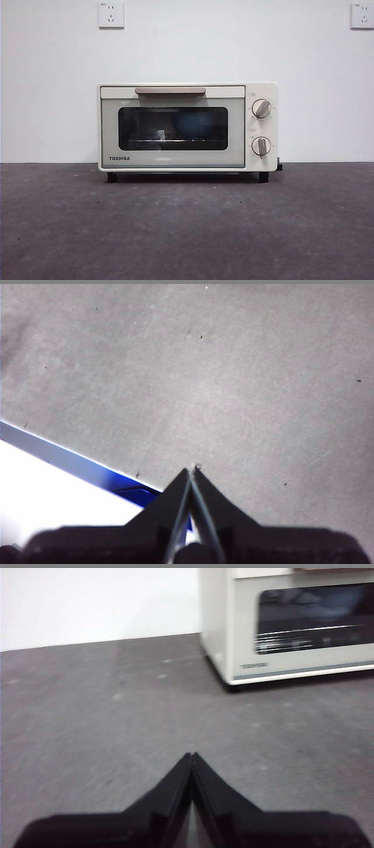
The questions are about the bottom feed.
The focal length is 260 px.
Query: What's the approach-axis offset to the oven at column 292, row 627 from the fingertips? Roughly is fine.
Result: The forward distance from the fingertips along the approach axis to the oven at column 292, row 627 is 11 inches.
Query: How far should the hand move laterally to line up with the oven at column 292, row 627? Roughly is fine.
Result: I need to move sideways to line up with the oven at column 292, row 627, and the move is 6 inches right.
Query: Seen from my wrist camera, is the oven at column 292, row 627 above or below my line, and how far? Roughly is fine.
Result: The vertical component of the oven at column 292, row 627's offset from the gripper axis, in the wrist image, is 2 inches up.
